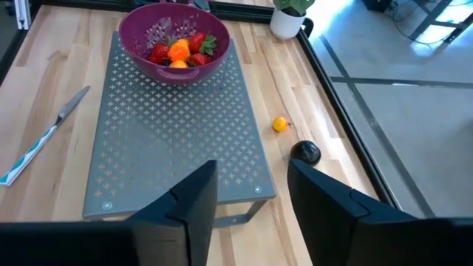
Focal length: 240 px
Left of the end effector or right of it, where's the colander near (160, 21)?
left
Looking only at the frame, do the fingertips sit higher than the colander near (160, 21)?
no
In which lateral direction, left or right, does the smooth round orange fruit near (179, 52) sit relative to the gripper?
left
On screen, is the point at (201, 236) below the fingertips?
yes
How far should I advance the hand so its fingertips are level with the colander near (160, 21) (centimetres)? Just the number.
31.7
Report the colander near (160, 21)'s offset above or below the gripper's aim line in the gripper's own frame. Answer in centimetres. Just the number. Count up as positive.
8.6
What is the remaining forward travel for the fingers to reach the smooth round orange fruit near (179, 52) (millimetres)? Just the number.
275
